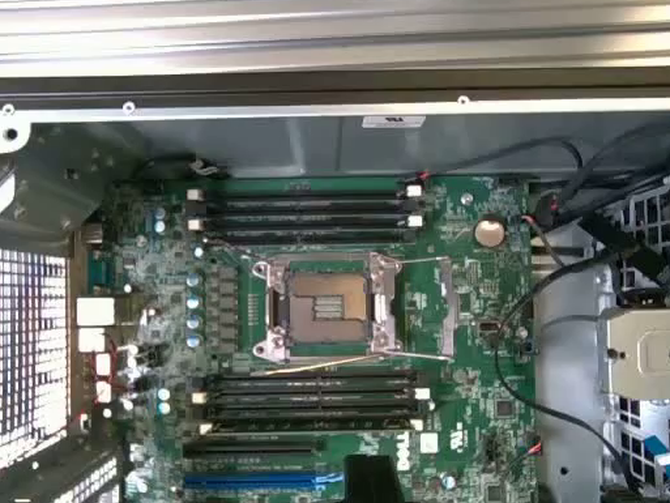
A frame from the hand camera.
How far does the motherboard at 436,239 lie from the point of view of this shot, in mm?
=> roughly 359 mm
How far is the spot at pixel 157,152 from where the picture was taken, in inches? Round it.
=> roughly 12 in
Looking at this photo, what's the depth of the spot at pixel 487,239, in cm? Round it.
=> roughly 35 cm
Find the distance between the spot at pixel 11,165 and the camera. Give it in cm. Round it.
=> roughly 22 cm
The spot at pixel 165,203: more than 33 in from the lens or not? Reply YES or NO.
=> NO
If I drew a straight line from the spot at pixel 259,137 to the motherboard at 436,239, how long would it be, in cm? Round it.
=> roughly 16 cm
